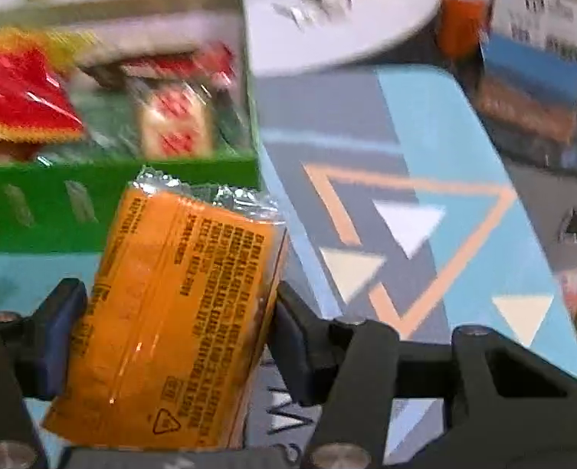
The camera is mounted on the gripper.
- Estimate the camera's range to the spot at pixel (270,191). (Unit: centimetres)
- The depth is 35.2 centimetres.
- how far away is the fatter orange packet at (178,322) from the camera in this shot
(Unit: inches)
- Maybe 4.6 inches.
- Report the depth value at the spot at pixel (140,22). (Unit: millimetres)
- 418 millimetres.
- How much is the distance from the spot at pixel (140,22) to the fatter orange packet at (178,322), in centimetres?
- Best guess: 36.7 centimetres.
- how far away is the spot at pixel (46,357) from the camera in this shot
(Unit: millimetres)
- The spot at pixel (46,357) sits about 92 millimetres away.
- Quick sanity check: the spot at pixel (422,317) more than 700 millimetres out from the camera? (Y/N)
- N
